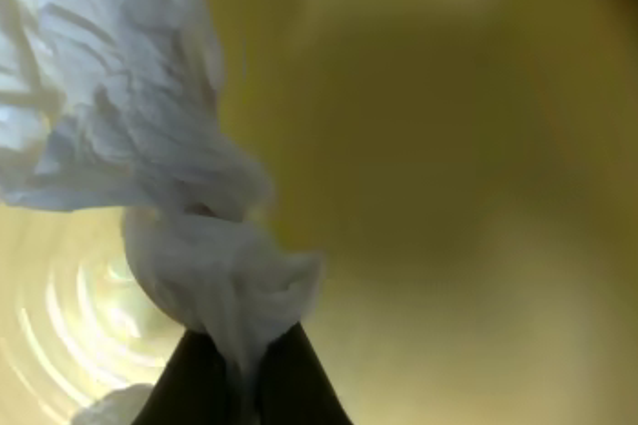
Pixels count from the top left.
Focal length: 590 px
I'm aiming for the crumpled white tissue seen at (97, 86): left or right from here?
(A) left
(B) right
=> (A) left
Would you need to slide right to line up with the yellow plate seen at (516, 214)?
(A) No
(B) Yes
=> (B) Yes
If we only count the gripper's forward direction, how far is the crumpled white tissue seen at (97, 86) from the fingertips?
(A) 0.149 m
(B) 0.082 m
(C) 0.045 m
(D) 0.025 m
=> (D) 0.025 m
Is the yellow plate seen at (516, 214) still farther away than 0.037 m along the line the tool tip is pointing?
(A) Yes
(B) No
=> (B) No
